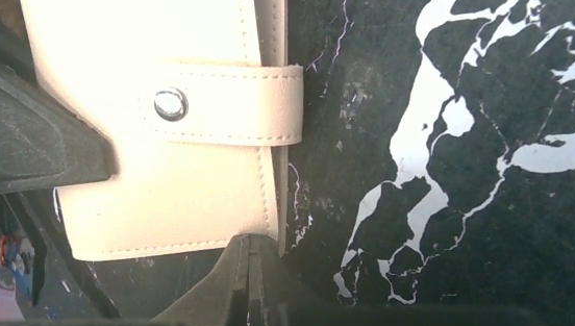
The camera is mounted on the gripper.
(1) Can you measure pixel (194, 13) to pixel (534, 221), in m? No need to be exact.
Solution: about 0.10 metres
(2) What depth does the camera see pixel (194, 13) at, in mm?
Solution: about 123 millimetres
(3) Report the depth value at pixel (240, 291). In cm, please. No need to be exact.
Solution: about 9 centimetres
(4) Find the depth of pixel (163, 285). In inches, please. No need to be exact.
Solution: about 8 inches
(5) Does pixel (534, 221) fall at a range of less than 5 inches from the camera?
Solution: yes
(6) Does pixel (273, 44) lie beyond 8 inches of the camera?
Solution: no
